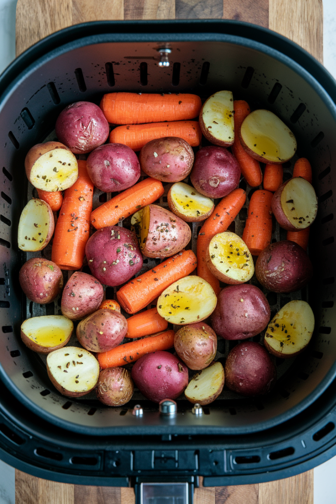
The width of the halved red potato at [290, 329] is 1.3 inches.
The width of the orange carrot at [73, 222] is 1.0 inches.
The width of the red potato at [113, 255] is 1.9 inches.
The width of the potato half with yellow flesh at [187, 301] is 1.4 inches.
